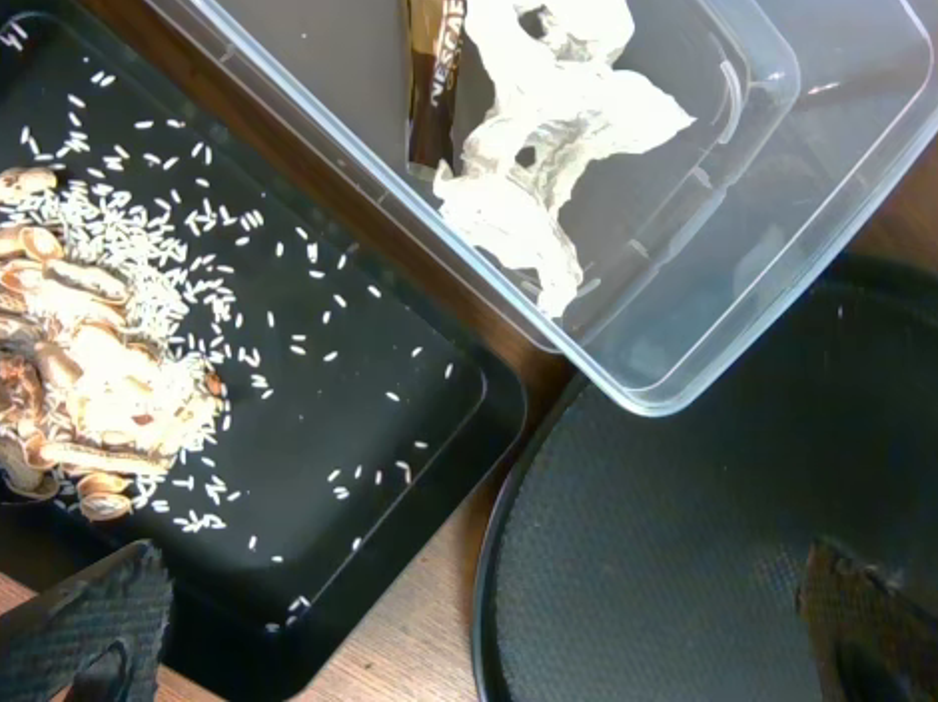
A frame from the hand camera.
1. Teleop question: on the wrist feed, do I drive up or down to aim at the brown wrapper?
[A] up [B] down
[A] up
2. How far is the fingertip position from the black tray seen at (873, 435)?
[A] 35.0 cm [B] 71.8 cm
[A] 35.0 cm
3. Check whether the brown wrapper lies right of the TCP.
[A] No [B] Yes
[A] No
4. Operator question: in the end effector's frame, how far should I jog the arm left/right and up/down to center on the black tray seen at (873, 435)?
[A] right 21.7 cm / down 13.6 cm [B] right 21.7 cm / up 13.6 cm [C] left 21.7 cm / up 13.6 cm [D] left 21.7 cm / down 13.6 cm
[A] right 21.7 cm / down 13.6 cm
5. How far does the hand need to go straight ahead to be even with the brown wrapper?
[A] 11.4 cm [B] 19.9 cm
[B] 19.9 cm
